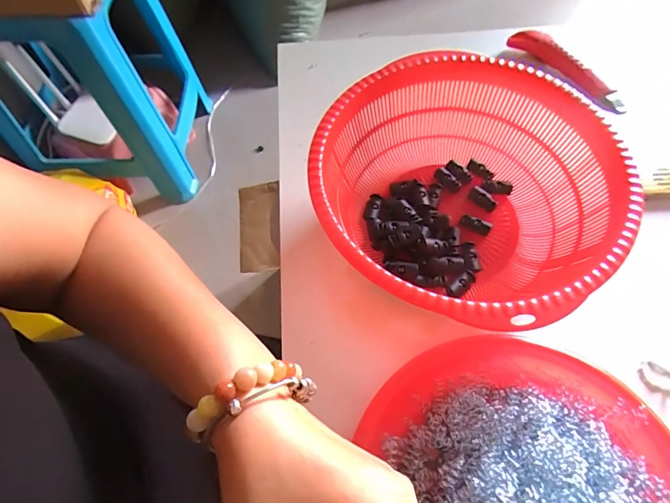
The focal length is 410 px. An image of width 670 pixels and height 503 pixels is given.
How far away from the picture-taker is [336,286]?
344 mm

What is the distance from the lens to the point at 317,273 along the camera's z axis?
0.35 metres

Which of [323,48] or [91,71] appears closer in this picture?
[323,48]

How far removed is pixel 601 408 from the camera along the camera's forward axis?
29.2 centimetres

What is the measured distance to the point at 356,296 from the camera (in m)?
0.33

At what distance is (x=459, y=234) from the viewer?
36.5 cm

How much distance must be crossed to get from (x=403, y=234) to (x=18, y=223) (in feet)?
0.86

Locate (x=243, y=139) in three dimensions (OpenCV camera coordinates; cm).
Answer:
(-23.7, -29.0, 107.3)

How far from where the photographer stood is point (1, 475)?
14.8 centimetres

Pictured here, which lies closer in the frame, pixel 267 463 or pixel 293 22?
pixel 267 463

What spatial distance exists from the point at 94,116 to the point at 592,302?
971mm

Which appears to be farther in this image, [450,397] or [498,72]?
[498,72]

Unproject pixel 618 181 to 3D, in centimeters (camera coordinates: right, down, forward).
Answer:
(20.9, -5.1, 30.5)

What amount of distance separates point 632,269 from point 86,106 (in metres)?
1.01

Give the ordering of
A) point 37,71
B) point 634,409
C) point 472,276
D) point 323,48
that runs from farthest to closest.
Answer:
point 37,71
point 323,48
point 472,276
point 634,409

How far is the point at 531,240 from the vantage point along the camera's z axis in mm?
368

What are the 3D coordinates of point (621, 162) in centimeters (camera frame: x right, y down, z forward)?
(21.5, -6.7, 31.0)

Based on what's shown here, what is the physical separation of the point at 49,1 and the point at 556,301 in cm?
66.8

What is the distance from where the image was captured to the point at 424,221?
360 mm

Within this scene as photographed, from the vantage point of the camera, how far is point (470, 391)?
0.30 metres

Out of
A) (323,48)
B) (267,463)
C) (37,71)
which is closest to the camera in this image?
(267,463)

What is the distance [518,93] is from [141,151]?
2.453 ft

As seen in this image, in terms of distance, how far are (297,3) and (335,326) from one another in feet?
3.23
